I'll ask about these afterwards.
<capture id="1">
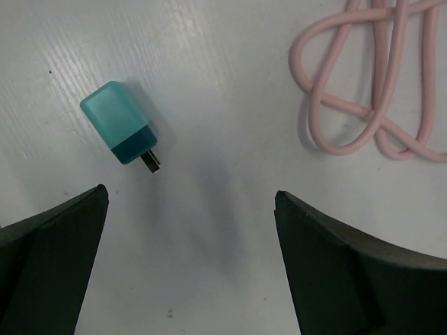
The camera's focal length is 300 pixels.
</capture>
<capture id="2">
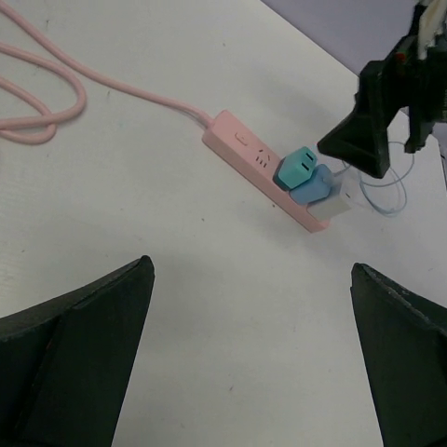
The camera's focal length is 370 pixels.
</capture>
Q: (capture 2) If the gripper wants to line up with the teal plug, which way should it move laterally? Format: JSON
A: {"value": "right"}
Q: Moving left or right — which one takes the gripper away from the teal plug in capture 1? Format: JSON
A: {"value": "right"}
